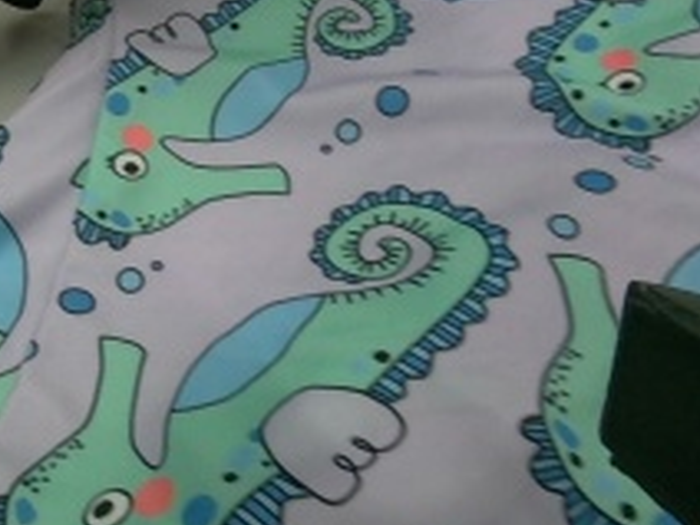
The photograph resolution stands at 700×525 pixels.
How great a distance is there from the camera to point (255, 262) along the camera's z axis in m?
0.166

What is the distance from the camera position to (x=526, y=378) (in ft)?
0.482

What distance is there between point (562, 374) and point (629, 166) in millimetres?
56

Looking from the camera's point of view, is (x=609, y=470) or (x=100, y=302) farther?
(x=100, y=302)

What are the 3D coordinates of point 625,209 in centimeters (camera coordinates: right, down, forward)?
(5.8, -1.1, 16.9)

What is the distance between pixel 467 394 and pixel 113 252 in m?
0.085

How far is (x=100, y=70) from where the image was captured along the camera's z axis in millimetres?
184

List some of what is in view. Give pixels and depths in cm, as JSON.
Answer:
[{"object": "flat cloth", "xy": [371, 196], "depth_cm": 17.5}]

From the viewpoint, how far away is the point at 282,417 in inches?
5.55

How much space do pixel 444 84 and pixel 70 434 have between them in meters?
0.128

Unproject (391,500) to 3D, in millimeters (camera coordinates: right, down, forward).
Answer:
(7, 43, 133)

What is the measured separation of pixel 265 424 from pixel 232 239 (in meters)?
0.049

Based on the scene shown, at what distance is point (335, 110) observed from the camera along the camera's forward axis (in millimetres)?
191

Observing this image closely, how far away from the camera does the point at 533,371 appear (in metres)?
0.148

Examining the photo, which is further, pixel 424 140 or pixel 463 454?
pixel 424 140

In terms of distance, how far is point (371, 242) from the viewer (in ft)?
0.549

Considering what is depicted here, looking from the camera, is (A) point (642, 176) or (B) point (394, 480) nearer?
(B) point (394, 480)

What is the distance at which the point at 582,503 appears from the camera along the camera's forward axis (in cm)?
13.3
